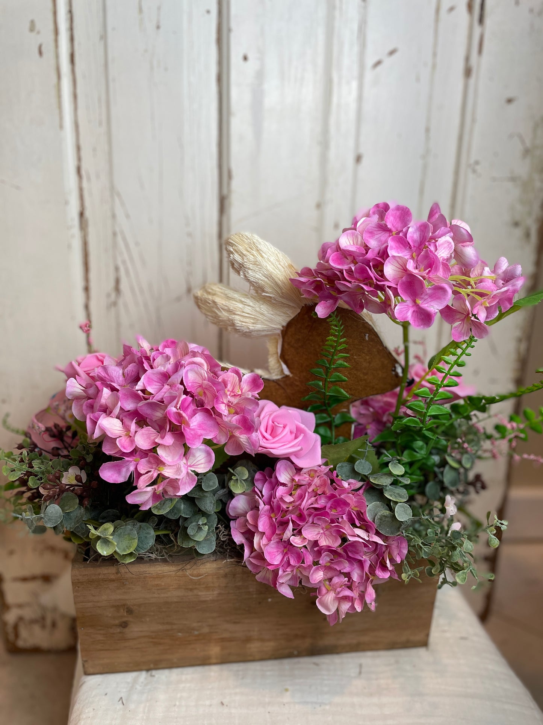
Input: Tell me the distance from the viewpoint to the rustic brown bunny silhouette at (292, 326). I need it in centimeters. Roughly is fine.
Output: About 57cm from the camera.
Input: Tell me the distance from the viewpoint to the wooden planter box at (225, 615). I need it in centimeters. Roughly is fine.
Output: About 56cm from the camera.
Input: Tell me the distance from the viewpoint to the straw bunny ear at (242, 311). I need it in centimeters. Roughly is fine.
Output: About 57cm from the camera.
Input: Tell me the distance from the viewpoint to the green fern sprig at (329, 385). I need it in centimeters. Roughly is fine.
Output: About 57cm from the camera.
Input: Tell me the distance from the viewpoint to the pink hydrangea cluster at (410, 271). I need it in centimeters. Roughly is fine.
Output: About 48cm from the camera.
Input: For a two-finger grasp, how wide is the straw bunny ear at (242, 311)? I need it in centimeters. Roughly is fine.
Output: 4cm or so.
